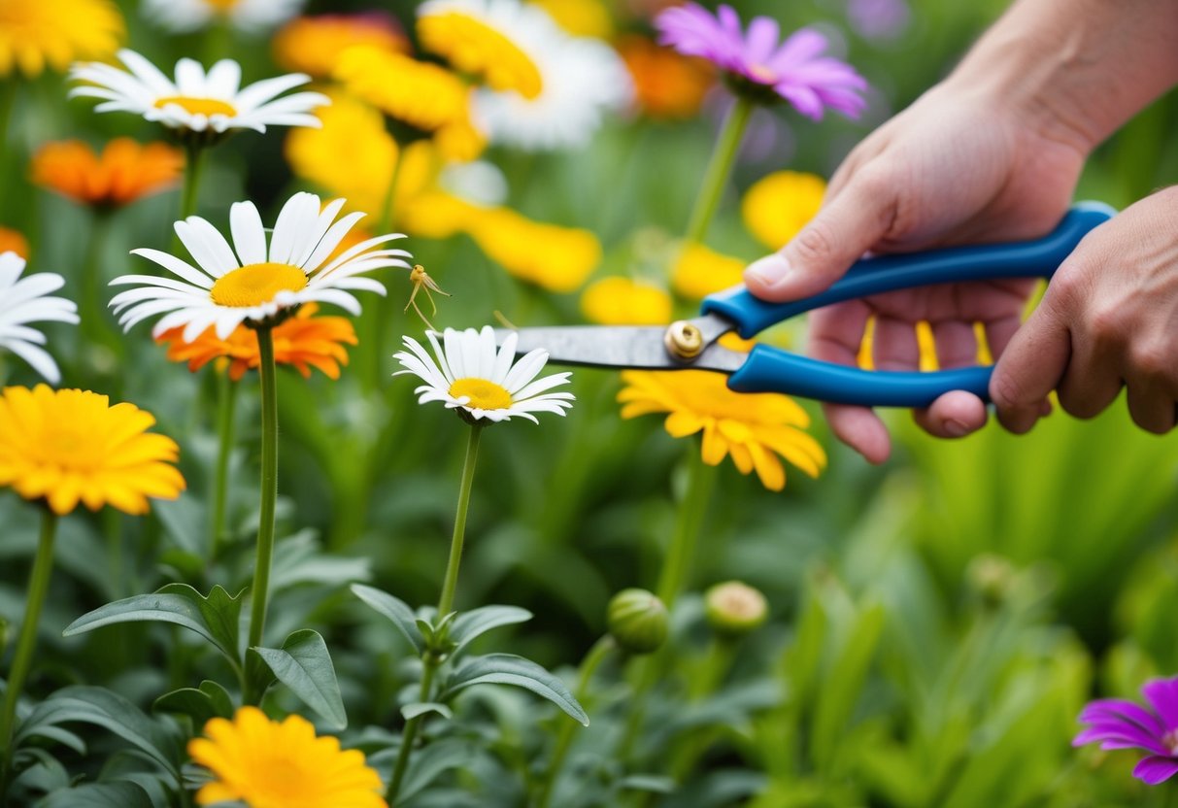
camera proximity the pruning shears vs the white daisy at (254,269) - the white daisy
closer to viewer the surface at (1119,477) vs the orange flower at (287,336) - the orange flower at (287,336)
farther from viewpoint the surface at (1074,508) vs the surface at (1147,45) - the surface at (1074,508)
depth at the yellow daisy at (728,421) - 52 centimetres
